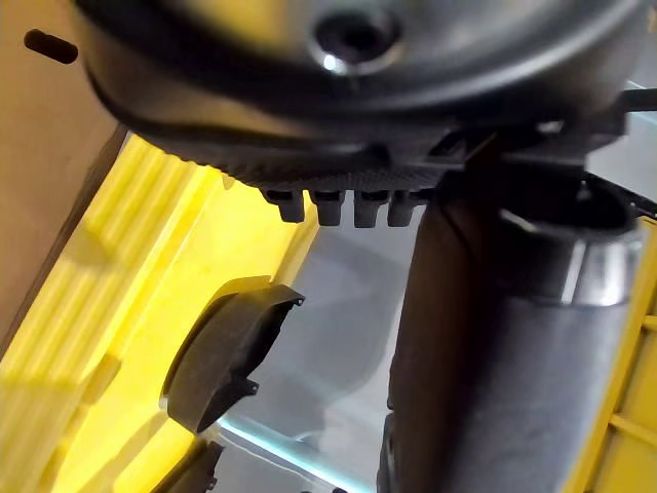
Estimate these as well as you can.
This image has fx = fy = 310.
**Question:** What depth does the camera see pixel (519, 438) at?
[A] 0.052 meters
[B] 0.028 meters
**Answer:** A

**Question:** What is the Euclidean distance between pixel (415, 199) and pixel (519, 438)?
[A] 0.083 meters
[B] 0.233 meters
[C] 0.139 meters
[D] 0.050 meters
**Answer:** A

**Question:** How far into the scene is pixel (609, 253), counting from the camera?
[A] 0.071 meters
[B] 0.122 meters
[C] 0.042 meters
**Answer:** C

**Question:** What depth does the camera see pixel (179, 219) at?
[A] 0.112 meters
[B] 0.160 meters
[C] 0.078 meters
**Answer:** B

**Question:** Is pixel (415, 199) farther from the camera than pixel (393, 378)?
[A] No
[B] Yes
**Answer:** B

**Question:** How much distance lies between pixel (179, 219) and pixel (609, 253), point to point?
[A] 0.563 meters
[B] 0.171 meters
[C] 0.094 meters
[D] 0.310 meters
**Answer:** B

